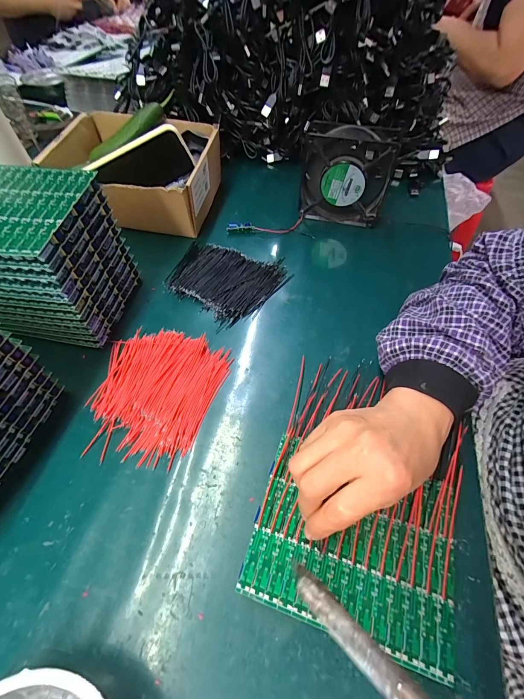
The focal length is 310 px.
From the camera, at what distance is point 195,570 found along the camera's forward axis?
24.5 cm

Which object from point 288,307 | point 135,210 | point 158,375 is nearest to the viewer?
point 158,375

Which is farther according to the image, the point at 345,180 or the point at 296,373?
the point at 345,180

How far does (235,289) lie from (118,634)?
34.4 cm

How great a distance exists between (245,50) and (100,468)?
600mm

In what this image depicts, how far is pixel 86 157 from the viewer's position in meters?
0.50

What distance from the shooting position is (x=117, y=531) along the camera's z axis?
0.26 meters

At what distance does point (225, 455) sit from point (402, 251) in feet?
1.31

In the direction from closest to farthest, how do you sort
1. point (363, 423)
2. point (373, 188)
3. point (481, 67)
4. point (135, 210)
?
point (363, 423)
point (135, 210)
point (373, 188)
point (481, 67)

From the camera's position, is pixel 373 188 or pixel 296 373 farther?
pixel 373 188

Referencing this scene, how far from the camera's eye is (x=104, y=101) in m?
0.69

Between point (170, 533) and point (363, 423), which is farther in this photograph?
point (170, 533)

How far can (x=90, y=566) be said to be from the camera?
0.812 ft

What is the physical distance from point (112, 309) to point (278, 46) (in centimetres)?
45.0

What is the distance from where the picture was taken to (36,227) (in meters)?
0.26

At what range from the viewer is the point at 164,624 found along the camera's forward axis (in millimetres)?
227

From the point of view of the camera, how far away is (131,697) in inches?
8.14

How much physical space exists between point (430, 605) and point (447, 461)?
0.10 meters

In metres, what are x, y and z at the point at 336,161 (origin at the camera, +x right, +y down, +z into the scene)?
(0.101, -0.253, 0.412)

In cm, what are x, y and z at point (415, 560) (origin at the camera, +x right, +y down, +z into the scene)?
(11.7, 16.0, 23.3)

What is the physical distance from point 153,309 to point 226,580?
0.982 ft

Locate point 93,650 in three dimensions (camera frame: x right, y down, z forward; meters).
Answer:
(-0.121, 0.216, 0.220)

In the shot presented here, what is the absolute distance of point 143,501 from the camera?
274mm
